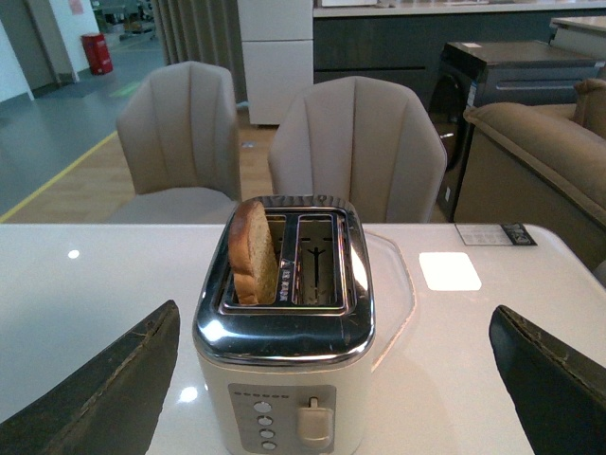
### When you look at this picture and think about how far things are from the camera, which would you say is nearer, the toaster at 284,379 or the bread at 254,251? Answer in JSON.
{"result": "toaster"}

### From this vantage point, how far off is the surface at 391,286? [mm] Answer in JSON.
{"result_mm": 604}

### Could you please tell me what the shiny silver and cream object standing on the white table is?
A two-slot toaster

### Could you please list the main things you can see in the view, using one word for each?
Toaster, bread, table, chairs, cabinet, cable

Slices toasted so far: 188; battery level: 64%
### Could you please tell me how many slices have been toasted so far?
So far, 188 slices have been toasted.

### I'm wondering how far the toaster at 284,379 is from the bread at 254,251. [mm] Answer in JSON.
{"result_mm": 115}

### What depth does the camera see the surface at 426,415 at? [mm] Answer in JSON.
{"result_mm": 428}

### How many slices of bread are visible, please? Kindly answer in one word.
One

